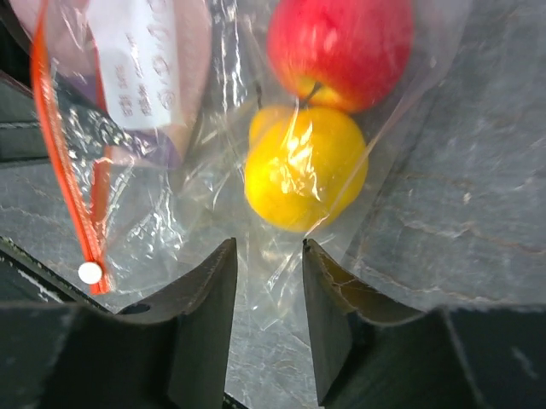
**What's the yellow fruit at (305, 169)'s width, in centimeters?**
7.0cm.

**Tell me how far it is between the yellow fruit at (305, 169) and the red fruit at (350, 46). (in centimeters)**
6.4cm.

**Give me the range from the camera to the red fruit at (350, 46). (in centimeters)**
16.2cm.

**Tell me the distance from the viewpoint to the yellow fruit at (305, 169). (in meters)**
0.177m.

